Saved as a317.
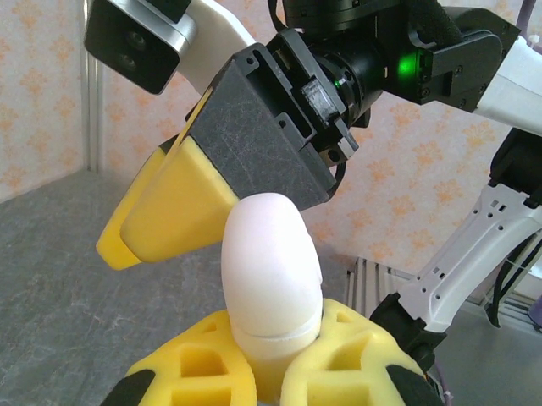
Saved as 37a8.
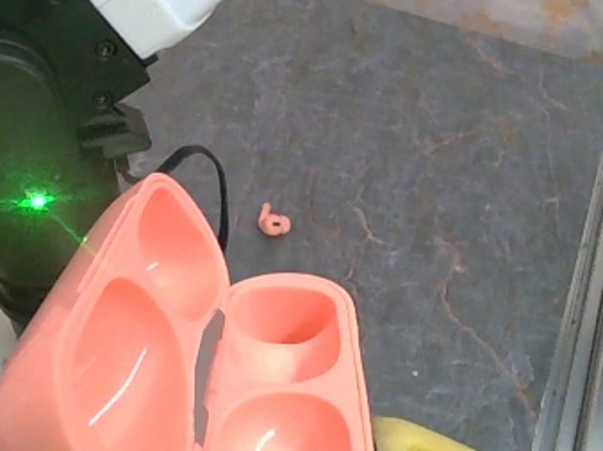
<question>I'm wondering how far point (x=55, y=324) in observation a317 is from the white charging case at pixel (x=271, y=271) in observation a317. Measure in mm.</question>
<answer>520 mm</answer>
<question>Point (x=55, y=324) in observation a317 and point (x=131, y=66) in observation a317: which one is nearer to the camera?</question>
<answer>Point (x=131, y=66) in observation a317</answer>
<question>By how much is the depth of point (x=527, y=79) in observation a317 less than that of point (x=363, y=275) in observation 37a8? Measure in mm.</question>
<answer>241 mm</answer>
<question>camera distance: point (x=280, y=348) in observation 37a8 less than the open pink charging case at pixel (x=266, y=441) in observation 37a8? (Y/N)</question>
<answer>N</answer>
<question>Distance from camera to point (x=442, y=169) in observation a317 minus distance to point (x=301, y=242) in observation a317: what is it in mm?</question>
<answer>598 mm</answer>
